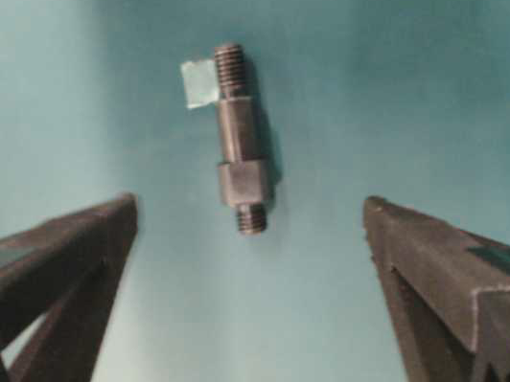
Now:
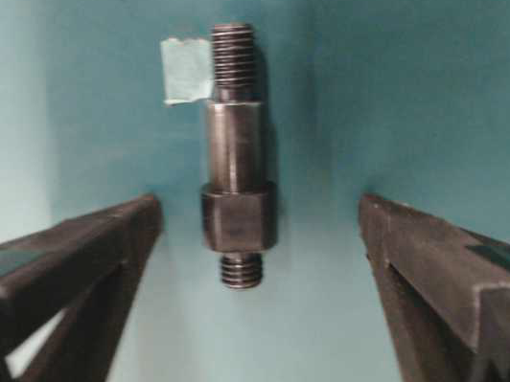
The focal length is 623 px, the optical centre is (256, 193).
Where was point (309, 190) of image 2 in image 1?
[294, 159]
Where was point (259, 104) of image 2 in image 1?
[251, 98]
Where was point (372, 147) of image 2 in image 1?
[336, 124]
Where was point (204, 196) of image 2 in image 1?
[219, 168]
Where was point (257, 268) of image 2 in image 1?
[261, 217]
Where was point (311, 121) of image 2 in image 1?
[290, 109]
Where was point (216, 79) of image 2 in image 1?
[220, 85]
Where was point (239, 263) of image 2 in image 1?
[248, 213]
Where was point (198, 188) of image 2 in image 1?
[216, 163]
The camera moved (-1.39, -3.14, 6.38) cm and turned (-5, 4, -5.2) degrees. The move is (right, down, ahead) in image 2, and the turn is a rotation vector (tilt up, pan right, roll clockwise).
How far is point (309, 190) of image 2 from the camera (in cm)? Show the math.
In image 1: (294, 159)
Lens distortion: small
With the camera's turn undone = (294, 159) rotated by (5, -4, 5.2) degrees = (256, 106)
Shift in y = 106 - 190 = -84 px
Pixels from centre = 106 - 193 = -87 px
Depth = (focal length × move down - pixels from centre × move ahead) / shift = (623 × (-3.14) - (-87) × 6.38) / (-84) = (-1956.22 - (-555.06)) / (-84) = -1401.16 / (-84) = 16.7 cm
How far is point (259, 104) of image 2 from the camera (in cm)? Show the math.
In image 1: (251, 98)
Lens distortion: small
With the camera's turn undone = (251, 98) rotated by (5, -4, 5.2) degrees = (218, 39)
Shift in y = 39 - 104 = -65 px
Pixels from centre = 39 - 193 = -154 px
Depth = (focal length × move down - pixels from centre × move ahead) / shift = (623 × (-3.14) - (-154) × 6.38) / (-65) = (-1956.22 - (-982.52)) / (-65) = -973.7 / (-65) = 15.0 cm
